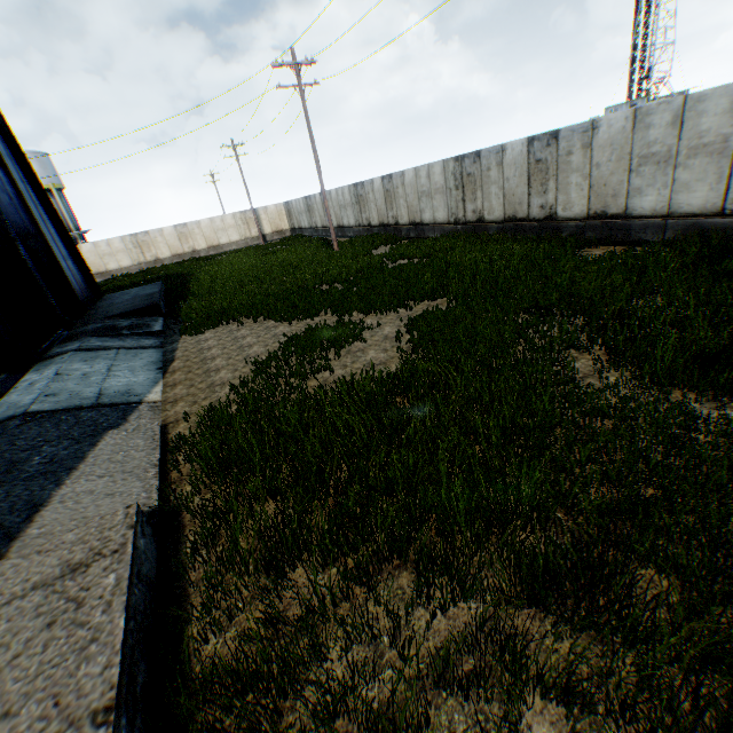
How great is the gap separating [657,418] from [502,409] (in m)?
1.72

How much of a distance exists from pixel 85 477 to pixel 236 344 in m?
5.79

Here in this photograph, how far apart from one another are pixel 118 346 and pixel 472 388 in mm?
11011

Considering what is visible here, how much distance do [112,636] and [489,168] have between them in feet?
58.4

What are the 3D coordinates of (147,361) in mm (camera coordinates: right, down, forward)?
(-6139, -144, 10258)

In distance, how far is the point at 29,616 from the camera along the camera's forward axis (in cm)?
294

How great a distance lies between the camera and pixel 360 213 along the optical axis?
26688 mm

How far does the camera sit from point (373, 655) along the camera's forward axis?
8.69 feet

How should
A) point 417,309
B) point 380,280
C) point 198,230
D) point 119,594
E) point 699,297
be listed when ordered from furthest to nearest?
point 198,230 > point 380,280 > point 417,309 > point 699,297 > point 119,594

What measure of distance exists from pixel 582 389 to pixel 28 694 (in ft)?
20.0

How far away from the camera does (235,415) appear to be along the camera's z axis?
626cm

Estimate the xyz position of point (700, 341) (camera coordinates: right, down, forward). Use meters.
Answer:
(4.74, -0.35, 5.20)

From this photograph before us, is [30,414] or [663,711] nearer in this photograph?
[663,711]

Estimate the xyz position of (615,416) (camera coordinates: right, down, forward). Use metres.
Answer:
(3.10, 0.62, 4.56)

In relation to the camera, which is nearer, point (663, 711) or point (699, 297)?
point (663, 711)

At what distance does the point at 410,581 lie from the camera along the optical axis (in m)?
3.30

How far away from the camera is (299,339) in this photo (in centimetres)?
910

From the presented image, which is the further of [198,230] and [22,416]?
[198,230]

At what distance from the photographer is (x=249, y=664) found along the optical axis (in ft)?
8.87

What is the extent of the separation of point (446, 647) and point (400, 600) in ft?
2.58

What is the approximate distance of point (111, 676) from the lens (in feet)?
7.91

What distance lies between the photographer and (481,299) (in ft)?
30.0

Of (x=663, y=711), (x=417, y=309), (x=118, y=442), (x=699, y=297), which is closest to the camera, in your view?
(x=663, y=711)
